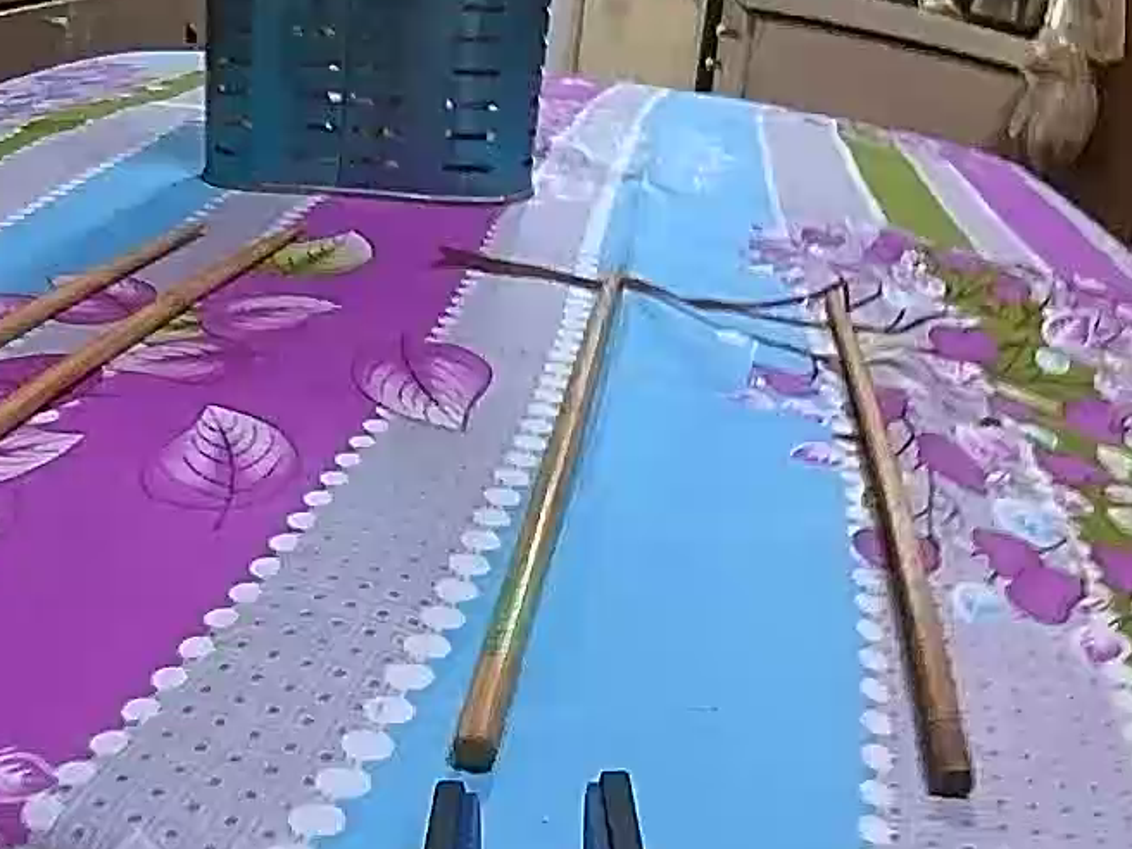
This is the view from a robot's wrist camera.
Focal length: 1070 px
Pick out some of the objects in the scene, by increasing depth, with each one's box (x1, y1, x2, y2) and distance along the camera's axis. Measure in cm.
wooden chopstick: [450, 271, 625, 771], 15.9 cm
wooden chopstick: [820, 286, 975, 797], 16.2 cm

